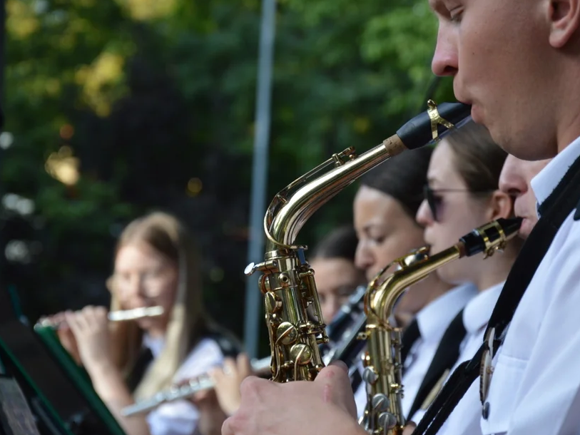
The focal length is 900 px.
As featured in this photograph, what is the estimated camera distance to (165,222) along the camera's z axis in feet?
19.1

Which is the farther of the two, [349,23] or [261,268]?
[349,23]

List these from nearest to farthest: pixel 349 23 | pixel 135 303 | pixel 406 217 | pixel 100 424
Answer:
pixel 100 424 → pixel 406 217 → pixel 135 303 → pixel 349 23

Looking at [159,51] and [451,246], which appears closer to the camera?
[451,246]

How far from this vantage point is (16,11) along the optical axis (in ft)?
50.5

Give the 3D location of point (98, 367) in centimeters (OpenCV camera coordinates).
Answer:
(-111, 87, 524)

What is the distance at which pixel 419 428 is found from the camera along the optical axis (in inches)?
79.0

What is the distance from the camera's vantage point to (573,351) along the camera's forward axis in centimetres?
120

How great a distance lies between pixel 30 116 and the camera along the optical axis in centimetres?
1579

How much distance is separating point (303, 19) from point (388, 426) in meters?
14.1

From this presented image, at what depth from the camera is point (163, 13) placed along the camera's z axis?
1949cm

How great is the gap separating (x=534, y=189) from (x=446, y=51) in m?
0.28

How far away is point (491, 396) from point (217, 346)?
13.6 ft

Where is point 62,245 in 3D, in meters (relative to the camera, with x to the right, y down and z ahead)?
(-4.06, 0.50, 16.11)

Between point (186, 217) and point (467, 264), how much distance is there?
1444 centimetres

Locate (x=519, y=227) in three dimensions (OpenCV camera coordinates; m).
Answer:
(0.67, 0.03, 2.64)

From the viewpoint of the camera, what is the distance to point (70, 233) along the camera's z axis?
16.1m

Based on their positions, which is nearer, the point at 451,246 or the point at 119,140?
the point at 451,246

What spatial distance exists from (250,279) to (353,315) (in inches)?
461

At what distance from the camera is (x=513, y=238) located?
2911mm

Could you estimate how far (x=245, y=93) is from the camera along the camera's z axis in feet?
58.3

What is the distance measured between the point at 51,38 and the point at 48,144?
1879mm

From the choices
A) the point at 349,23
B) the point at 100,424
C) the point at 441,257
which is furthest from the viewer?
the point at 349,23
